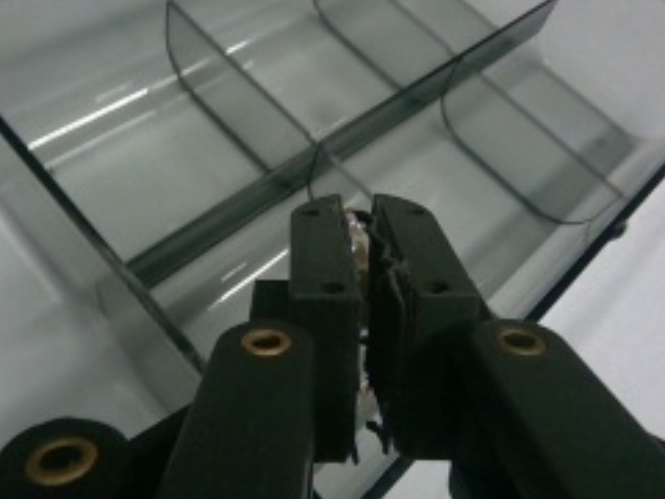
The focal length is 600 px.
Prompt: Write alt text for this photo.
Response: A black gripper with its jaws nearly closed is held above a clear container split into compartments by see-through dividers.

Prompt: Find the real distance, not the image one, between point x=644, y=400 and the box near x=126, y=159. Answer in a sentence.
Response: As the crow flies, point x=644, y=400 to the box near x=126, y=159 is 15.4 centimetres.

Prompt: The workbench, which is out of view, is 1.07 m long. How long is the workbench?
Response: The workbench is 1.07 m long.

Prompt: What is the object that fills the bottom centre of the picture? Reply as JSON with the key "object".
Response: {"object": "robot gripper"}

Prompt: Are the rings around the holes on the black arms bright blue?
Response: No, the rings around the holes are a brassy gold colour.

